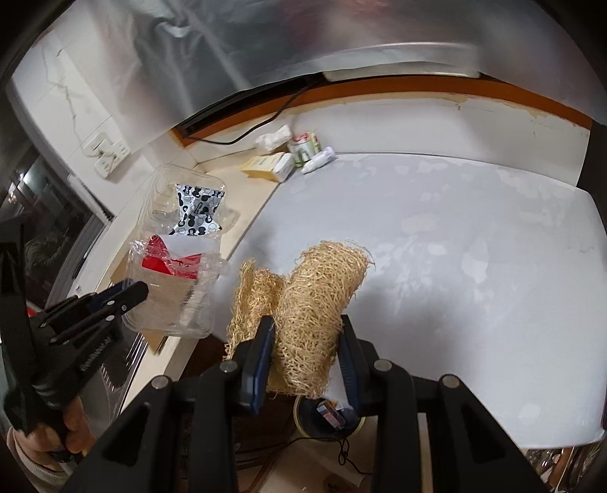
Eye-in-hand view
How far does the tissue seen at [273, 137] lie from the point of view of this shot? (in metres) 0.397m
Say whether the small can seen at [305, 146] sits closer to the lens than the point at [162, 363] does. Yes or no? No
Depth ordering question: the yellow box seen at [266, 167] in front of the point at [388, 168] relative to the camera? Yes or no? No
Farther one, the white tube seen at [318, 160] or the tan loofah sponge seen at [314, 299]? The white tube
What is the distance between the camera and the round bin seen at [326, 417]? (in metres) 0.728m
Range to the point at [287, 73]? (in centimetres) 26.2cm
